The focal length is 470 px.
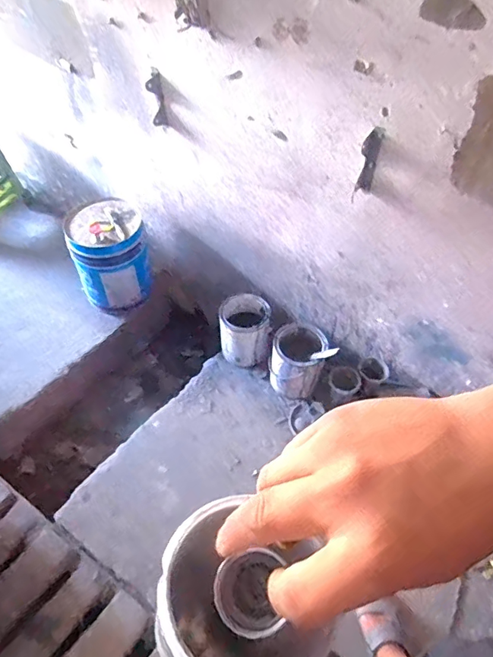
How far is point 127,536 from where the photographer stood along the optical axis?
1.291 meters

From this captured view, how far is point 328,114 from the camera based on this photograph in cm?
110.9

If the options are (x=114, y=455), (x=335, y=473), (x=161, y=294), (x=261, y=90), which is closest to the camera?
(x=335, y=473)

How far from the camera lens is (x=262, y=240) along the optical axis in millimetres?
1577

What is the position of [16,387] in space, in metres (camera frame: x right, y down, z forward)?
(-0.848, 0.218, 1.737)

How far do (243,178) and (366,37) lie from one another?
0.569 m

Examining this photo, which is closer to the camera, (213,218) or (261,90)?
(261,90)

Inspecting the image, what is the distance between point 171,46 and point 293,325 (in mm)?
873

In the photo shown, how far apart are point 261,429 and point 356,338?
1.488ft

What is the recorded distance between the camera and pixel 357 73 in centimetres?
100.4

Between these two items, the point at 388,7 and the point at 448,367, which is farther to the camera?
the point at 448,367

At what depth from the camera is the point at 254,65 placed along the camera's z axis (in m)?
1.151

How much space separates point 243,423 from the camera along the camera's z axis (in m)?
1.556

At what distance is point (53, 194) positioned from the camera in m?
2.245

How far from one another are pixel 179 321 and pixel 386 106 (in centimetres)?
124.0

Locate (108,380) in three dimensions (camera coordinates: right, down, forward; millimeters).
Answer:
(-566, 214, 1940)

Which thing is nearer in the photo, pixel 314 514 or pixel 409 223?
pixel 314 514

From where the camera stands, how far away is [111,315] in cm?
188.7

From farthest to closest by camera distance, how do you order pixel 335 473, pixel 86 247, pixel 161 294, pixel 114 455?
pixel 161 294 > pixel 86 247 > pixel 114 455 > pixel 335 473

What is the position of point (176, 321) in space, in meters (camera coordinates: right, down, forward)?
(-0.298, -0.032, 2.009)

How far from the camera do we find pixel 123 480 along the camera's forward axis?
4.645 ft

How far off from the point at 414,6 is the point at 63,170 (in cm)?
173.1

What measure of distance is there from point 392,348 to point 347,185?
600 mm
